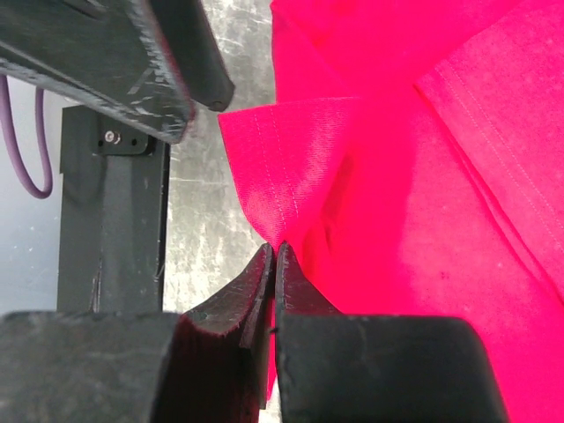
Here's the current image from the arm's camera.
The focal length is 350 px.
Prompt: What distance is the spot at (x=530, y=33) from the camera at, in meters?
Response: 0.201 m

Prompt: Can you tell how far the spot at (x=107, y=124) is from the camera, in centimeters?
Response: 31.5 cm

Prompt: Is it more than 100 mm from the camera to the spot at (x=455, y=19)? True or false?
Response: True

